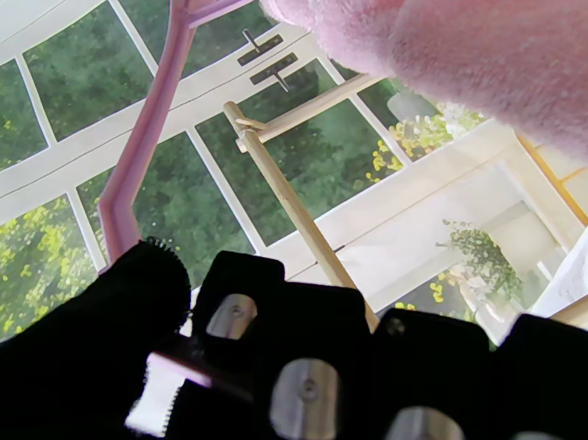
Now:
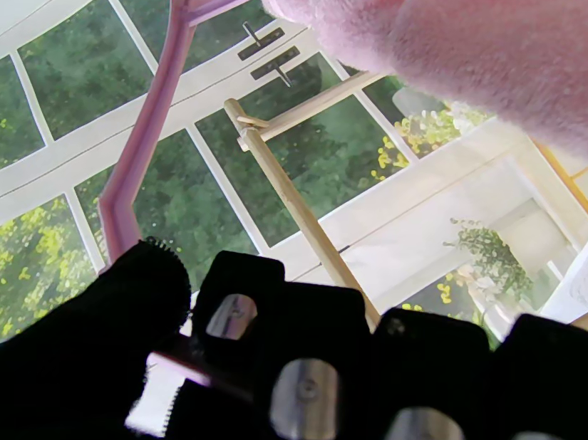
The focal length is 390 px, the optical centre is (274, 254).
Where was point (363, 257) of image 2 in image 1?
[358, 256]
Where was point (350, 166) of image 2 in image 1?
[345, 168]
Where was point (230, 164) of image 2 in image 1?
[229, 166]
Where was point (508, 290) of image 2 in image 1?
[499, 290]
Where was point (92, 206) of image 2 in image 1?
[93, 205]
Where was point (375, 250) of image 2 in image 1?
[370, 250]
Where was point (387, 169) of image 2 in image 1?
[381, 172]
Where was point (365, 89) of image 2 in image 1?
[360, 93]
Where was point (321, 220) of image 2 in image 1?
[317, 220]
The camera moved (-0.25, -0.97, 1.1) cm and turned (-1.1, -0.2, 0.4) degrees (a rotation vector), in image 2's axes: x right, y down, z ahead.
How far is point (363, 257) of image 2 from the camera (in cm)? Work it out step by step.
In image 1: (358, 256)
Lens distortion: small
With the camera's turn undone = (358, 256) rotated by (1.1, 0.2, -0.4) degrees = (359, 248)
Disparity in y = 248 - 257 = -9 px, too small to triangulate
Depth ≈ 45.8 cm
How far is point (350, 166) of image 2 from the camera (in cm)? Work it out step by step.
In image 1: (345, 168)
Lens distortion: small
With the camera's turn undone = (345, 168) rotated by (1.1, 0.2, -0.4) degrees = (346, 160)
Disparity in y = 160 - 166 = -6 px, too small to triangulate
Depth ≈ 48.5 cm
